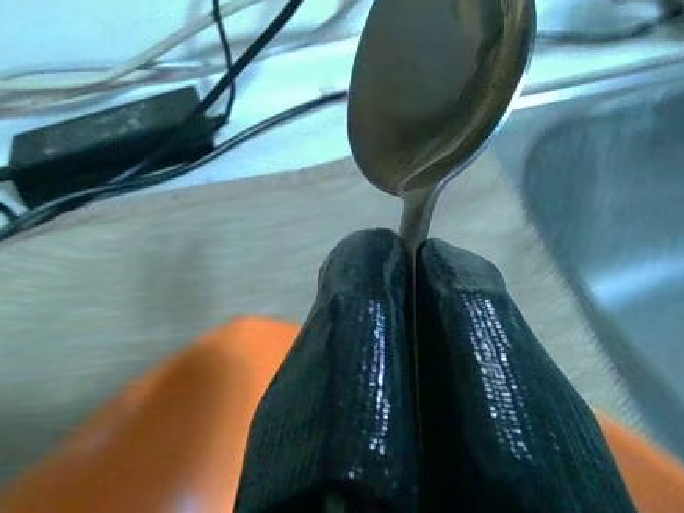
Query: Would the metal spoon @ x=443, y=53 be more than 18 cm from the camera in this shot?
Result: no
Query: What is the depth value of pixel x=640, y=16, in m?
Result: 0.48
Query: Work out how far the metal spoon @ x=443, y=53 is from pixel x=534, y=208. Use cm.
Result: 24
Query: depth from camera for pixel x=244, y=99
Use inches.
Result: 18
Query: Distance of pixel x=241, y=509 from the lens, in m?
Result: 0.06
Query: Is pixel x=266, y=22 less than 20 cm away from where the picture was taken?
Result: no
